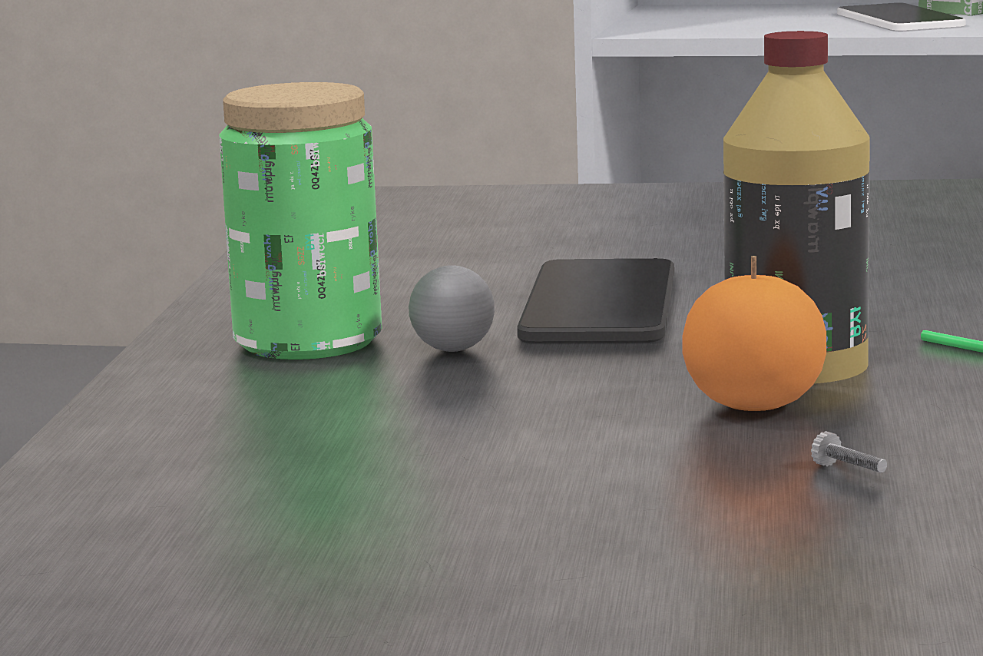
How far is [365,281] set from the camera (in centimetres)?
114.3

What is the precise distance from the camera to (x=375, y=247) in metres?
1.153

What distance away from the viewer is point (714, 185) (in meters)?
1.537

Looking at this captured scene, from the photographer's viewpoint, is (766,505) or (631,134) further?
(631,134)

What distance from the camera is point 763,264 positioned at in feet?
3.464

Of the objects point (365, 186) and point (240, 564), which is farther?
point (365, 186)

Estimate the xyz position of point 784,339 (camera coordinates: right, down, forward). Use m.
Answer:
(0.131, 0.005, 0.994)

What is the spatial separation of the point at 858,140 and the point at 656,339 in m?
0.162

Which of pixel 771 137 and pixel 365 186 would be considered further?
pixel 365 186

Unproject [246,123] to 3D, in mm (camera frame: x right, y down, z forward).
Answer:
(-122, -102, 1114)

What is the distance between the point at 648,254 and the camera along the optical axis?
134.1cm

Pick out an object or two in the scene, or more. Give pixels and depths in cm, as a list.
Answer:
- bottle [803,193]: 104.1 cm
- bolt [834,451]: 93.8 cm

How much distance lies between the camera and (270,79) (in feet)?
14.978

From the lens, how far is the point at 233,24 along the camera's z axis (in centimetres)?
455.3

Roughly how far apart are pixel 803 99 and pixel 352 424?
0.260 meters

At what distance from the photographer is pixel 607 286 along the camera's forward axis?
123.4 cm

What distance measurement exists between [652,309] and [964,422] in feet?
0.745

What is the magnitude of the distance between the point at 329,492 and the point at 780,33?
0.320 metres
